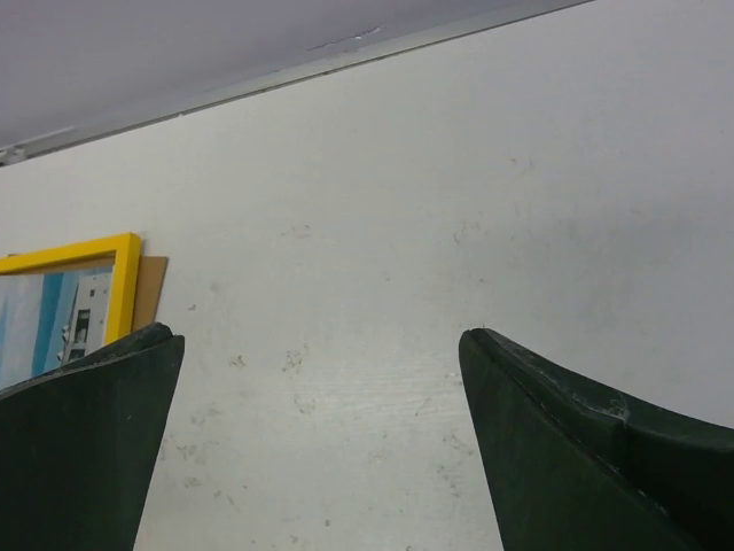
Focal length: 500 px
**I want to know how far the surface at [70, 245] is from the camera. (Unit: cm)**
64.7 centimetres

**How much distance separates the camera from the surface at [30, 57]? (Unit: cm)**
60.6 centimetres

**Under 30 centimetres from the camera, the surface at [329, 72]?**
Nope

